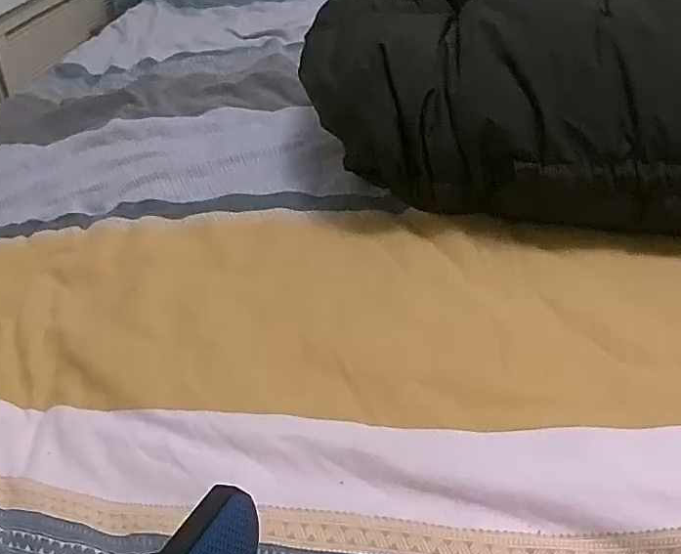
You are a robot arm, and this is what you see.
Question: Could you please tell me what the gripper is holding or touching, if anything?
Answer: The gripper doesn't appear to be holding anything.

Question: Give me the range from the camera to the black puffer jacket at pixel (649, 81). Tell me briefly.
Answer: Roughly 28.9 centimeters.

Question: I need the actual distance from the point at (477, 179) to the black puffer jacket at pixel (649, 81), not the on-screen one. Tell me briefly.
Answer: Estimated: 11.4 centimeters.

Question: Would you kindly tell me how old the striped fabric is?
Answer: Sorry, the photo can't show that.

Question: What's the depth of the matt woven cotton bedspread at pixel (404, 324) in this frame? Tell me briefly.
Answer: Estimated at 31.2 centimeters.

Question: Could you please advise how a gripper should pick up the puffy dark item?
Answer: Gently pinch a fold, then lift slowly.

